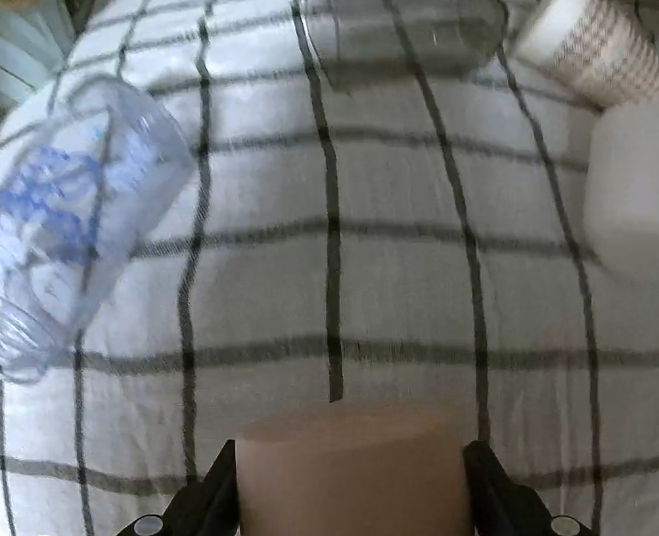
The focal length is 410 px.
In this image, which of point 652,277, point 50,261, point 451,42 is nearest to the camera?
point 50,261

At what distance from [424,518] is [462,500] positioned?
14 millimetres

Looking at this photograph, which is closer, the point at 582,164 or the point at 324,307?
the point at 324,307

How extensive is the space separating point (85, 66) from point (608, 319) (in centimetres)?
36.1

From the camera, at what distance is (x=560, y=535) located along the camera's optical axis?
6.3 cm

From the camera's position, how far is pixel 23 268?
11.4 cm

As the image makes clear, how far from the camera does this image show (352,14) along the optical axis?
0.509 feet

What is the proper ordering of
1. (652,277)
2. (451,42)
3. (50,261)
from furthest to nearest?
1. (451,42)
2. (652,277)
3. (50,261)

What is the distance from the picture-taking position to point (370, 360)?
15.4cm

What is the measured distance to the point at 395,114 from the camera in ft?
0.637

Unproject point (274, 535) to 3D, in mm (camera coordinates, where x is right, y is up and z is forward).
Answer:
(-14, -60, 77)

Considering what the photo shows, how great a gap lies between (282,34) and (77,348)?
208mm

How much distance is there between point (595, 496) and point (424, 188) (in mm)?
161

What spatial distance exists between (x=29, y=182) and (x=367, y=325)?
0.470 ft

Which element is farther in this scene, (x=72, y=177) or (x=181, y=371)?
(x=181, y=371)

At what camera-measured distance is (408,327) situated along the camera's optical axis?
0.158m

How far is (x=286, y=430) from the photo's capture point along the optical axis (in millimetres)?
97

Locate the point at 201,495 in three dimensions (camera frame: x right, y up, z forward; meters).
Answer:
(-0.033, -0.054, 0.084)

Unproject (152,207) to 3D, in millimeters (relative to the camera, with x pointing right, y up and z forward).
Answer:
(-76, 29, 162)

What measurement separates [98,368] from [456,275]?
163 millimetres

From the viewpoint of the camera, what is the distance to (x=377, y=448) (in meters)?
0.080

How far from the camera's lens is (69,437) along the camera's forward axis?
0.148m

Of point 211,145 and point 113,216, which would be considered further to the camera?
point 211,145
